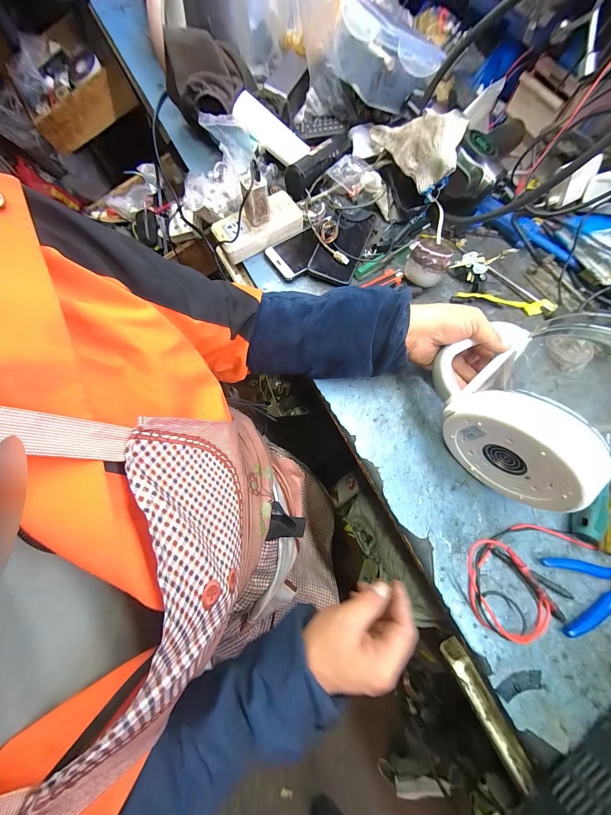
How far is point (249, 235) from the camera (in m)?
0.45
